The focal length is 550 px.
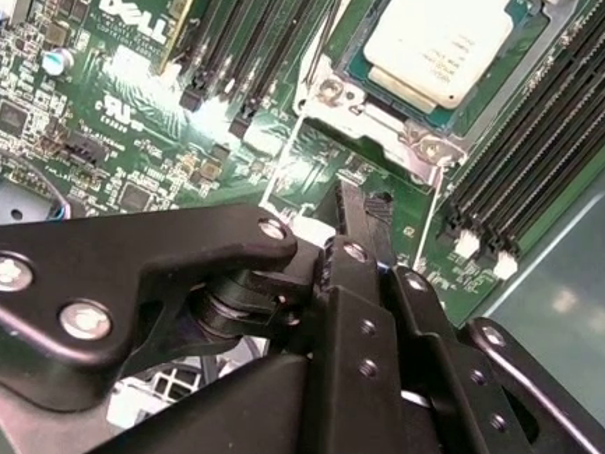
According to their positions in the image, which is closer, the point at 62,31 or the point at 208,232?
the point at 208,232

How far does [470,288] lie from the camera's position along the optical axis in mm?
257

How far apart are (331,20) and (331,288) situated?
130 mm

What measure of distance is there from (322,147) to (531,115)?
0.08 m

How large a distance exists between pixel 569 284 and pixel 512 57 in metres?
0.09

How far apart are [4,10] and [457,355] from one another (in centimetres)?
20.1

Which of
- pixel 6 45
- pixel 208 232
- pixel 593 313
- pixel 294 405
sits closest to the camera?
pixel 294 405

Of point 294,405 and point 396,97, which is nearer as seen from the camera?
point 294,405

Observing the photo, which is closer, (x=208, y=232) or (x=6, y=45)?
(x=208, y=232)

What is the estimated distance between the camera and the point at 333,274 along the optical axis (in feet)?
0.36

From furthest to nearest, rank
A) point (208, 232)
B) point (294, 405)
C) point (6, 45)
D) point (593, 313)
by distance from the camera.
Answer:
point (6, 45), point (593, 313), point (208, 232), point (294, 405)

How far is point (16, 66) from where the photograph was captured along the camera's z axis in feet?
0.72

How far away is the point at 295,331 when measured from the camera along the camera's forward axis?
110 mm

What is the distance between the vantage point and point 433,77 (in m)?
0.20

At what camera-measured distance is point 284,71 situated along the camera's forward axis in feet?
0.70

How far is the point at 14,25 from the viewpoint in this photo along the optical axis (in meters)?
0.21

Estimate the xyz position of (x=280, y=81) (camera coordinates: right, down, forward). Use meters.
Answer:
(-0.009, -0.056, 0.217)

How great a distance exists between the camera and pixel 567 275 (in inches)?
8.58

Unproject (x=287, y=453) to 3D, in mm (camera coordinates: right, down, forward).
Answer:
(-2, 29, 69)

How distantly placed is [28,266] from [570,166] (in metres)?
0.21

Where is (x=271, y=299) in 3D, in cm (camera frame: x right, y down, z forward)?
(-0.6, 1.5, 11.2)

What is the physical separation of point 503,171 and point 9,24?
0.20m

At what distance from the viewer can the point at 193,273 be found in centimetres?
9.6
